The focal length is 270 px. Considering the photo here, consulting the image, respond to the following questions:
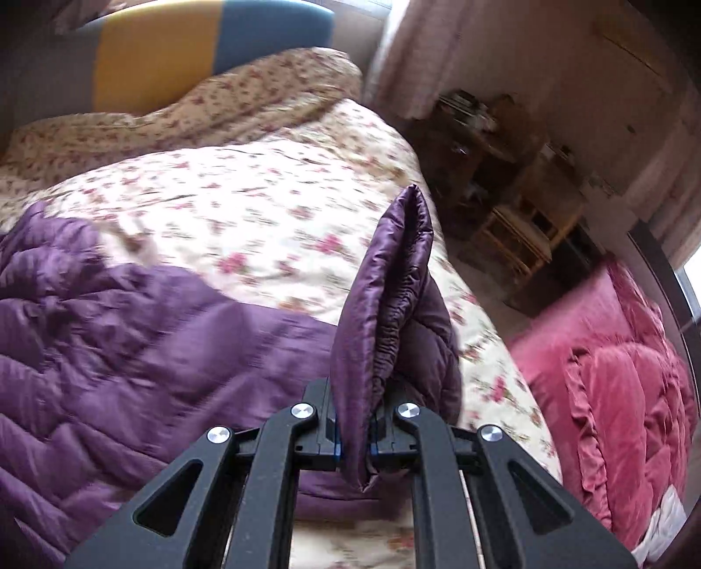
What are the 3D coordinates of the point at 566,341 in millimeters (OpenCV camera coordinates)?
(466, 101, 435)

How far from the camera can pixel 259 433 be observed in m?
0.067

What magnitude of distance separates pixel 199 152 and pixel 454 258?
3.850 feet

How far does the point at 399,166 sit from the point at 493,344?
17.88 inches

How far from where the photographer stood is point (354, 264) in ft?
0.908

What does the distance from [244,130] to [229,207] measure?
1.724ft

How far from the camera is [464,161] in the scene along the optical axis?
3.718 feet

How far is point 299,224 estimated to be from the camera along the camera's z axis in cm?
28.9

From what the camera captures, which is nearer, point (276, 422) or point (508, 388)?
point (276, 422)

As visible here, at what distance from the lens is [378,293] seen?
0.300 ft

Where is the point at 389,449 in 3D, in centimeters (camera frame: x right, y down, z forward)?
(1.1, 4.3, 6.6)

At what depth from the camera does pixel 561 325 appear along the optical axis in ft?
1.775

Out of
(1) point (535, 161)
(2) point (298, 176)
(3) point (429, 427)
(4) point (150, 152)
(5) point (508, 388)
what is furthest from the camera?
(1) point (535, 161)

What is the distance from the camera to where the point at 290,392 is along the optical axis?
0.515 feet

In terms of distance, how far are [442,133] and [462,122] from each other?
13.0 cm

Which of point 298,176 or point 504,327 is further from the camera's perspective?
point 504,327

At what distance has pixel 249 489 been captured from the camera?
0.150 ft

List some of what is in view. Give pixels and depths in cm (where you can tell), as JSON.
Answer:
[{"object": "wooden chair", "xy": [522, 237], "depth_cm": 98.2}, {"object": "pink ruffled quilt", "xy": [622, 394]}, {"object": "bed", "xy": [246, 206], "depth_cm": 28.6}]
